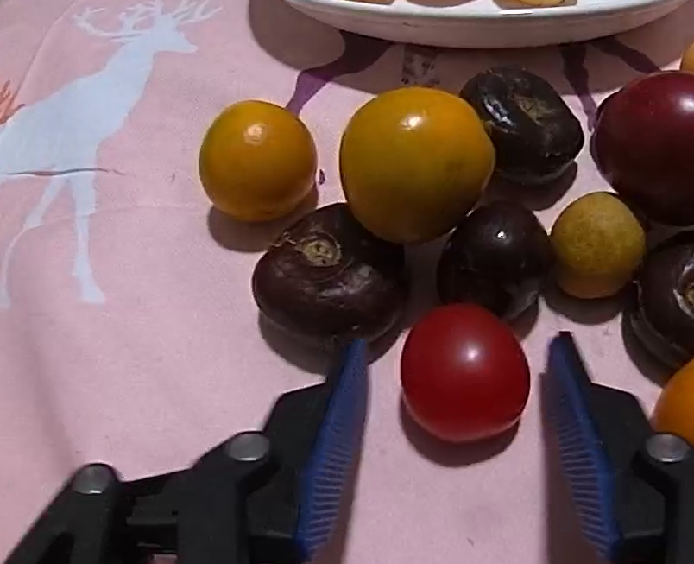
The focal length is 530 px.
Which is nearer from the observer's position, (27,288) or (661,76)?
(661,76)

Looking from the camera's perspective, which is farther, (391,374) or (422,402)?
(391,374)

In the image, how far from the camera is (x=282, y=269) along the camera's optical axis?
137 mm

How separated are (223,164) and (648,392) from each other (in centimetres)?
13.3

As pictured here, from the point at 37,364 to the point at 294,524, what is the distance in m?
0.125

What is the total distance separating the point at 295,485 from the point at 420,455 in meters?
0.050

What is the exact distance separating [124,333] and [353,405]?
0.267 ft

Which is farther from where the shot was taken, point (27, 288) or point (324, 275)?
point (27, 288)

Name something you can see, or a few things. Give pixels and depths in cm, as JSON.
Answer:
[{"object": "small red tomato", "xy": [465, 371], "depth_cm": 10.8}]

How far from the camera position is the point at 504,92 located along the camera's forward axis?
146 millimetres

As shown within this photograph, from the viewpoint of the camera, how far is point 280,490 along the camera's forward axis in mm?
79

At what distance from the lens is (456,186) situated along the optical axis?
0.116m

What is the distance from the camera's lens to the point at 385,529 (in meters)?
0.113

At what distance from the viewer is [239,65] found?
0.751ft

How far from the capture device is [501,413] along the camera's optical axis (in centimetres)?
10.8

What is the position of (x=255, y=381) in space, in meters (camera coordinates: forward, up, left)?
(0.142, -0.027, 0.025)

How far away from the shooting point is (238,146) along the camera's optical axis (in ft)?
0.491

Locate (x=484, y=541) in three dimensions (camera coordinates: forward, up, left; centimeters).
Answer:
(10.7, -5.9, -2.8)
